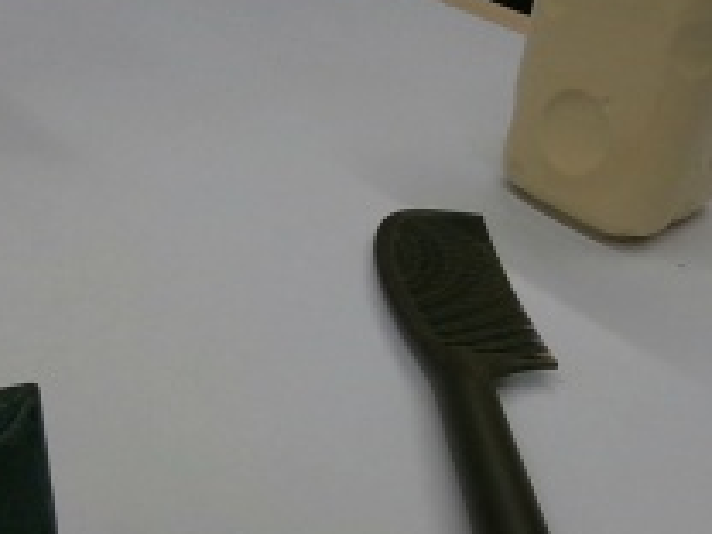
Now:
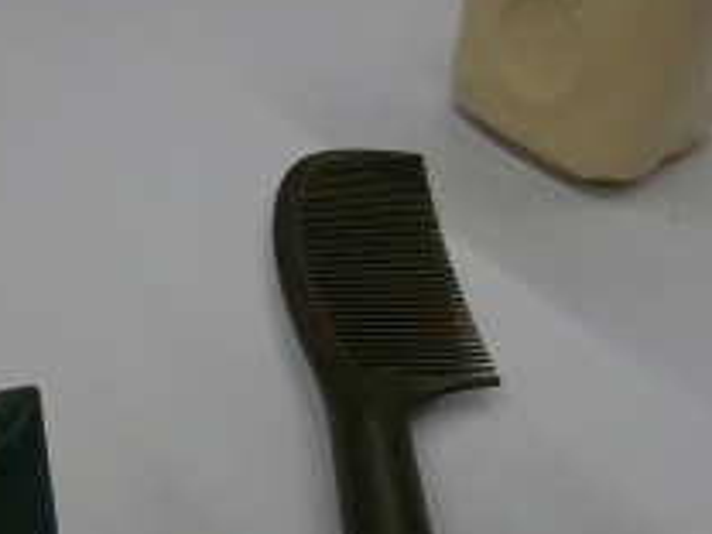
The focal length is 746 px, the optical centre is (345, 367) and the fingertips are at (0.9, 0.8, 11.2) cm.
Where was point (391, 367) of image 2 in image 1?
[478, 350]
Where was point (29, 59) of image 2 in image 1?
[167, 138]
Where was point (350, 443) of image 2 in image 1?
[454, 394]
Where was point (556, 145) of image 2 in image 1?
[588, 207]
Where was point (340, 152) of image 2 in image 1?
[420, 210]
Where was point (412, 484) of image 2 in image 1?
[504, 428]
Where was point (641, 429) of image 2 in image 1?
[667, 405]
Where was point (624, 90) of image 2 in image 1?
[641, 165]
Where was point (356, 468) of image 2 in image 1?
[460, 411]
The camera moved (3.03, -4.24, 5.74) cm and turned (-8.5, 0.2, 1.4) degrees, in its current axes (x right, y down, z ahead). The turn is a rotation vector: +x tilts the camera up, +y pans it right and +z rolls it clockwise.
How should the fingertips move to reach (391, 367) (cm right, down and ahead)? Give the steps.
In image 1: (478, 350)
Lens distortion: small
Corrected for the turn = (478, 350) rotated by (8.5, -0.2, -1.4) degrees = (475, 235)
Shift in y = 235 − 367 = -132 px
Pixels from centre = 235 − 367 = -132 px
Depth = (focal length × move down − pixels from centre × move ahead) ÷ shift = (746 × (-4.24) − (-132) × 5.74) ÷ (-132) = (-3163.04 − (-757.68)) ÷ (-132) = -2405.36 ÷ (-132) = 18.2 cm
Right of the camera = (x − centre x) × depth ÷ focal length = (391 − 345) × 18.2 ÷ 746 = 1.1 cm
Down from the camera = (y − centre y) × depth ÷ focal length = (367 − 367) × 18.2 ÷ 746 = 0.0 cm
Offset = (right, down, depth) − fingertips = (1.1, 0.0, 18.2) − (0.9, 0.8, 11.2) = (0.2, -0.8, 7.0) cm
Would closing now pinch that exact spot? no
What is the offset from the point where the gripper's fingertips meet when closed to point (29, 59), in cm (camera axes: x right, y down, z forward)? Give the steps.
In image 1: (167, 138)
Lens distortion: small
Corrected for the turn = (167, 138) rotated by (8.5, -0.2, -1.4) degrees = (146, 15)
Shift in x = 146 − 29 = 117 px
Pixels from centre = 146 − 345 = -199 px
Depth = (focal length × move right − pixels from centre × move ahead) ÷ shift = (746 × 3.03 − (-199) × 5.74) ÷ 117 = (2260.38 − (-1142.26)) ÷ 117 = 3402.64 ÷ 117 = 29.1 cm
Right of the camera ≈ -12.5 cm
Down from the camera ≈ -12.1 cm
Offset = (right, down, depth) − fingertips = (-12.5, -12.1, 29.1) − (0.9, 0.8, 11.2) = (-13.4, -12.9, 17.9) cm
Would closing now pinch that exact spot? no
